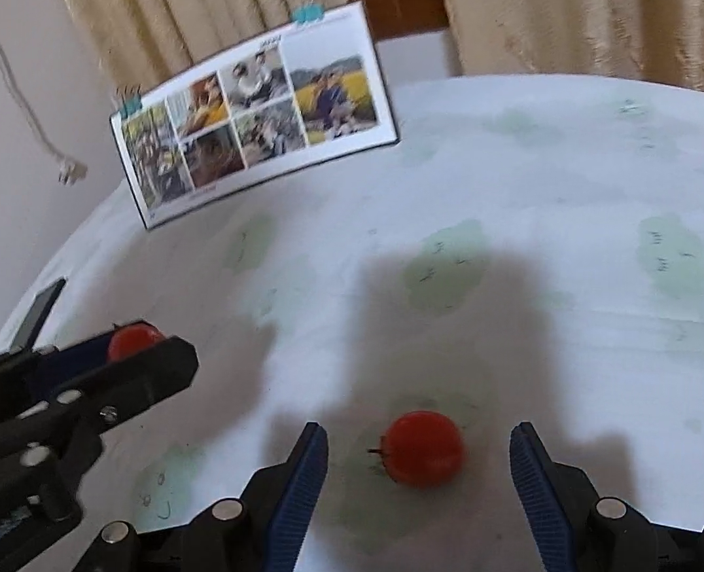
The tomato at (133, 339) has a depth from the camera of 5.0 inches.
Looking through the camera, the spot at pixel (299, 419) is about 6.5 inches away.
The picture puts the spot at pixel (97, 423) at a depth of 3.6 inches.
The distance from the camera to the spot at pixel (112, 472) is 7.0 inches.
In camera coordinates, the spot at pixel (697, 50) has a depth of 12.2 inches.
